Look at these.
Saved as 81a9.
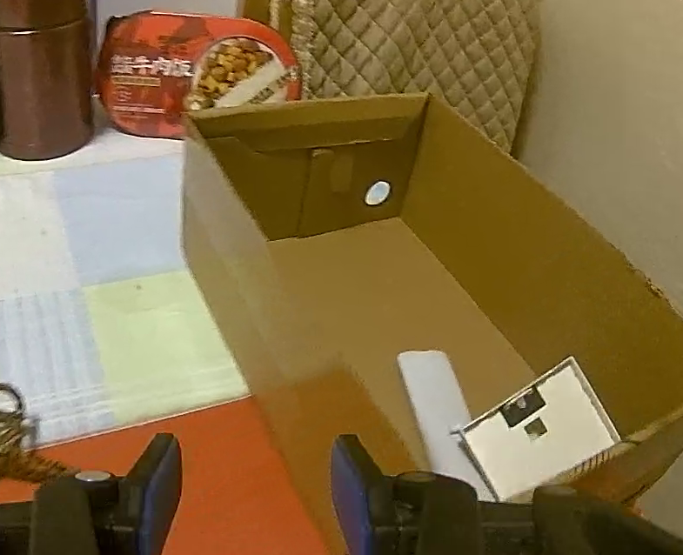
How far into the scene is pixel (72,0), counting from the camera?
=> 52.2 centimetres
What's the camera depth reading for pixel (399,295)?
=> 52.7 centimetres
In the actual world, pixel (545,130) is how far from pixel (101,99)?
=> 70.1 centimetres
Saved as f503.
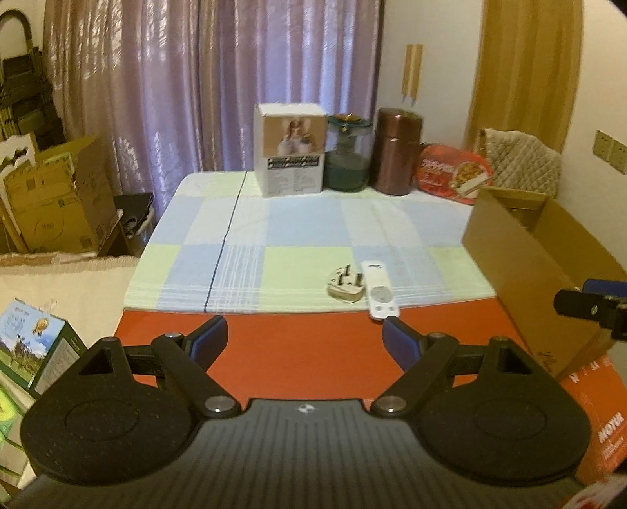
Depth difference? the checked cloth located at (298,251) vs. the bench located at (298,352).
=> 14.9 centimetres
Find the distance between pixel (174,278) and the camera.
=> 41.4 centimetres
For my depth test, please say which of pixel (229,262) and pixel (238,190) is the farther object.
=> Pixel (238,190)
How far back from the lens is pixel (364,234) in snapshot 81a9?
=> 57.7 centimetres
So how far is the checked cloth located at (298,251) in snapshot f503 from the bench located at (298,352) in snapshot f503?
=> 19.2 centimetres
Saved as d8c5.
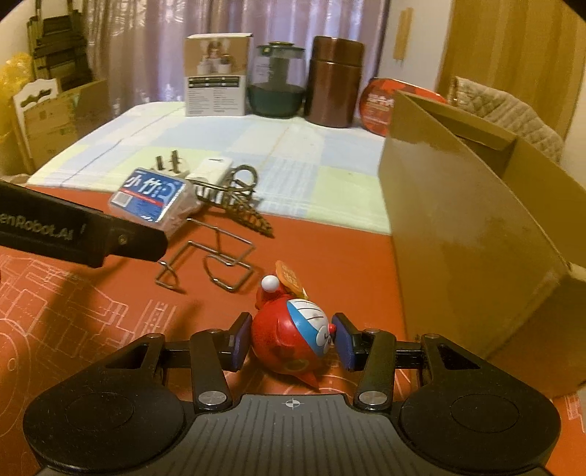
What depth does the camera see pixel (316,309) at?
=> 13.0 centimetres
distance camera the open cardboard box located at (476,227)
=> 11.0 centimetres
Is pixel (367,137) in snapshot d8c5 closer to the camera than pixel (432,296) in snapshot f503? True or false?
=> False
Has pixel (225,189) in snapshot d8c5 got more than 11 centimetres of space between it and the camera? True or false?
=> True
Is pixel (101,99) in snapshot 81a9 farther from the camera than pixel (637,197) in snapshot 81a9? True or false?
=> False
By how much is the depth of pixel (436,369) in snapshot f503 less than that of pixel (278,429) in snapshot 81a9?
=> 30.6 centimetres
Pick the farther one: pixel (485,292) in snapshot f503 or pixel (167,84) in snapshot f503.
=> Pixel (167,84) in snapshot f503
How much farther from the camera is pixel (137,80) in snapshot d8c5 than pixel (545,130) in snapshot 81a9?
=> 21.2 centimetres
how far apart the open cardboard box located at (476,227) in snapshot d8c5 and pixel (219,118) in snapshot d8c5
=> 53.1 centimetres
